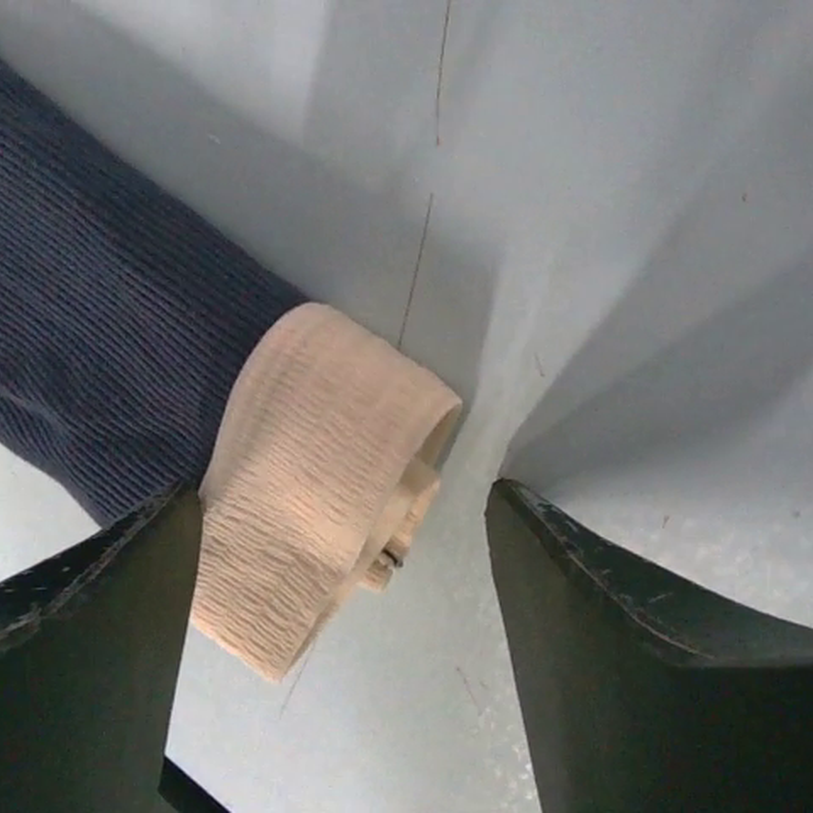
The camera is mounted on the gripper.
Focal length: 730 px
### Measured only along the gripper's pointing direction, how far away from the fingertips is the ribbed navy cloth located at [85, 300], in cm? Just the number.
3.6

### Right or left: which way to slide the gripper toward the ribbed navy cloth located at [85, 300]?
left

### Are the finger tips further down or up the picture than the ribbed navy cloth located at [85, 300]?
Down.

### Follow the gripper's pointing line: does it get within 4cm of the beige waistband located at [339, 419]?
Yes.

